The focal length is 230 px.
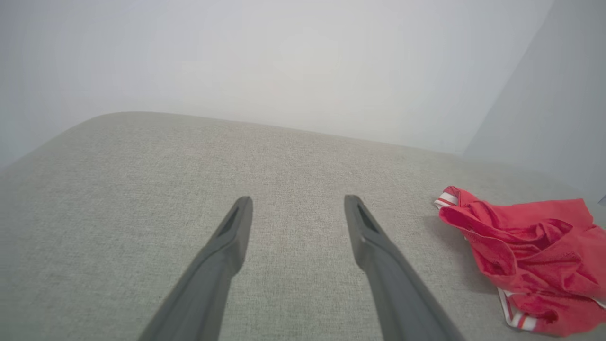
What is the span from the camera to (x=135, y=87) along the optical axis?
1.951 ft

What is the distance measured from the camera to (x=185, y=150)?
0.322 metres

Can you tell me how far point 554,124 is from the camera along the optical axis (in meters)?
0.723

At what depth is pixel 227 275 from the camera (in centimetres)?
7.6

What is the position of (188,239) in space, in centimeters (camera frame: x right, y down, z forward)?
(-10.5, 5.4, 20.9)

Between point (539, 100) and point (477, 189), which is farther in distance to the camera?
point (539, 100)

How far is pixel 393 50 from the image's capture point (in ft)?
1.898

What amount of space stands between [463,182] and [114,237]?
466mm

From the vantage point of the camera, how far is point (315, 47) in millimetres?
565

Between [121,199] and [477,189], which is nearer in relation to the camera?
[121,199]

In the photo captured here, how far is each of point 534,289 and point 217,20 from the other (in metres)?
0.701

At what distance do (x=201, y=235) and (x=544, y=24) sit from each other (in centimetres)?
91.7

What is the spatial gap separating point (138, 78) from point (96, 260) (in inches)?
22.80

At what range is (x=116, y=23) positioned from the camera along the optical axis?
509 mm

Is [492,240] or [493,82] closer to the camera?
[492,240]

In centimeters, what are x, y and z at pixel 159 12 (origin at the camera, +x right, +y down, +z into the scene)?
(-32.5, -38.1, 50.4)

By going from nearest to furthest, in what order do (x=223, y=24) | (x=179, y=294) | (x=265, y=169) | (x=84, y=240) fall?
(x=179, y=294) < (x=84, y=240) < (x=265, y=169) < (x=223, y=24)

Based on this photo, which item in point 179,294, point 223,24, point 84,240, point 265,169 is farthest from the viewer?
point 223,24

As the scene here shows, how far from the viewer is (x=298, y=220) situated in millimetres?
247

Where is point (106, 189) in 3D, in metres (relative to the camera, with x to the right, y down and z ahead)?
(-0.213, 0.009, 0.243)

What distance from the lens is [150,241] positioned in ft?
0.661

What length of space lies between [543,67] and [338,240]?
0.843 metres

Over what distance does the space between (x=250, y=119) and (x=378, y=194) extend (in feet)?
1.555
